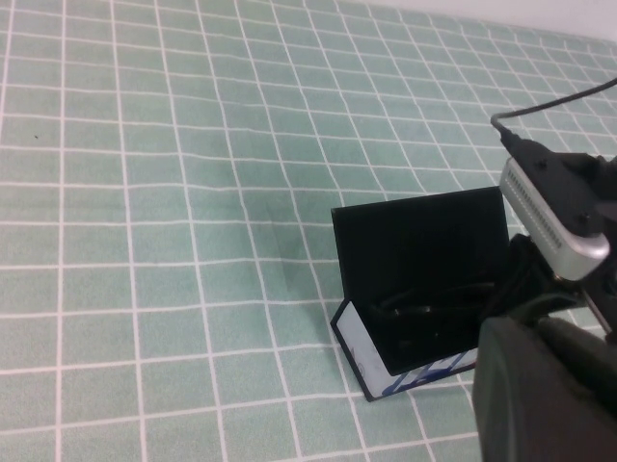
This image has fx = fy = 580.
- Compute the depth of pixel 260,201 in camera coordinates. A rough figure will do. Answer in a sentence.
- The camera sees pixel 260,201 at a depth of 52 centimetres.
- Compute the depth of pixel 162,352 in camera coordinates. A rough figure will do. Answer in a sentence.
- The camera sees pixel 162,352 at a depth of 40 centimetres.
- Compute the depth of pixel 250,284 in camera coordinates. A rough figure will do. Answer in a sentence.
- The camera sees pixel 250,284 at a depth of 46 centimetres.
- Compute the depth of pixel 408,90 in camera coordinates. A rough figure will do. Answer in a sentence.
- The camera sees pixel 408,90 at a depth of 70 centimetres.
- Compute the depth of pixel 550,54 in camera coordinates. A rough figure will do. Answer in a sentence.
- The camera sees pixel 550,54 at a depth of 87 centimetres.
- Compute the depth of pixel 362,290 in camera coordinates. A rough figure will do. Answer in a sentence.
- The camera sees pixel 362,290 at a depth of 41 centimetres.
